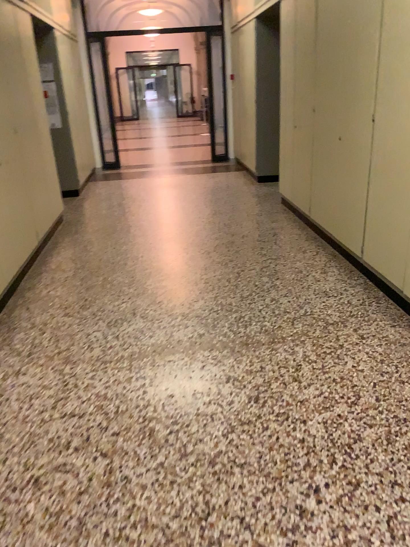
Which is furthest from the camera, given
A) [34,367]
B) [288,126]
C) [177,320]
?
[288,126]

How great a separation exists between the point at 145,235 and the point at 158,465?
3057mm

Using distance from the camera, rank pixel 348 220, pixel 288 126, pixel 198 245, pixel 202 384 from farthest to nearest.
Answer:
pixel 288 126, pixel 198 245, pixel 348 220, pixel 202 384

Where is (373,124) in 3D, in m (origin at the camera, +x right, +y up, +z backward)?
(1.14, 0.96, -3.04)

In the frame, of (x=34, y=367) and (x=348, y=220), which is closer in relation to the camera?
(x=34, y=367)

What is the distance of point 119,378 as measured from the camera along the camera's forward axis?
2.42m

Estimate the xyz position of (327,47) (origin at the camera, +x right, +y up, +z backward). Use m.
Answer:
(1.02, 1.83, -3.78)

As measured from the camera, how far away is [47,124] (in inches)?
190

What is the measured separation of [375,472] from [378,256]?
1733 millimetres

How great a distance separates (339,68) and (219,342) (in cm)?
235

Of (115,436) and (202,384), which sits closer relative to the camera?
(115,436)

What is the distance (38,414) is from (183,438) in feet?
2.38

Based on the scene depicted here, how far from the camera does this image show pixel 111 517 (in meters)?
1.63

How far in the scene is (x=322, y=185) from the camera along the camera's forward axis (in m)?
4.14

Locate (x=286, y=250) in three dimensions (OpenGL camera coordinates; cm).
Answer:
(74, 16, -408)

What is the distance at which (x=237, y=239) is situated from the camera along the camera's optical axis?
4.40 meters

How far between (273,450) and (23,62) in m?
3.71

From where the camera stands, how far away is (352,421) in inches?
79.2

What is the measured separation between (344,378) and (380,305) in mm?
875

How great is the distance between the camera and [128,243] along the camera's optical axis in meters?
4.44

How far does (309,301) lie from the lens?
3.14 m

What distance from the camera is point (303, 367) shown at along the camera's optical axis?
7.97ft

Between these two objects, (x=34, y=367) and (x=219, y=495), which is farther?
(x=34, y=367)
